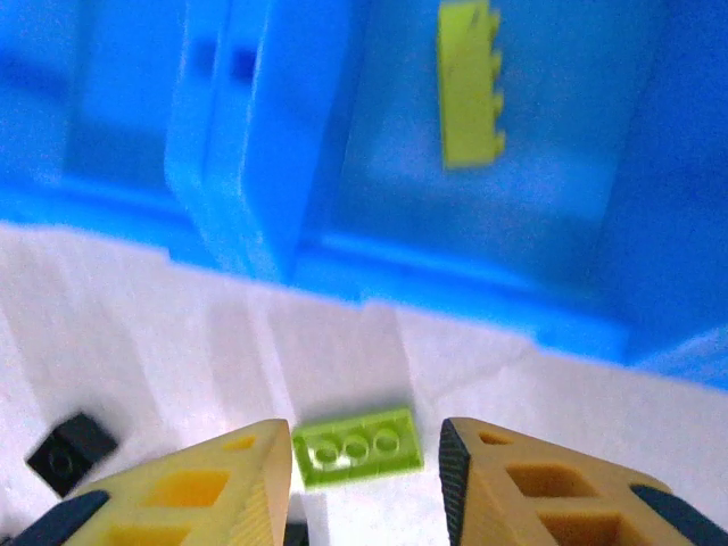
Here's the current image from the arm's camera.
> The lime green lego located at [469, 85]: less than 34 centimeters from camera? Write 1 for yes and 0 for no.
1
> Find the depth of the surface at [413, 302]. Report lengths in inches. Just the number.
6.8
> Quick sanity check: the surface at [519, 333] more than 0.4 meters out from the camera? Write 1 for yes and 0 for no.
0
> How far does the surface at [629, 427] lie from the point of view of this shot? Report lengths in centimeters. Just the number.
21.8
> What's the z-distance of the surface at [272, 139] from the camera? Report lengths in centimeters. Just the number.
13.1
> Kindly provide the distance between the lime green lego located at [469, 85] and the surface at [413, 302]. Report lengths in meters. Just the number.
0.089
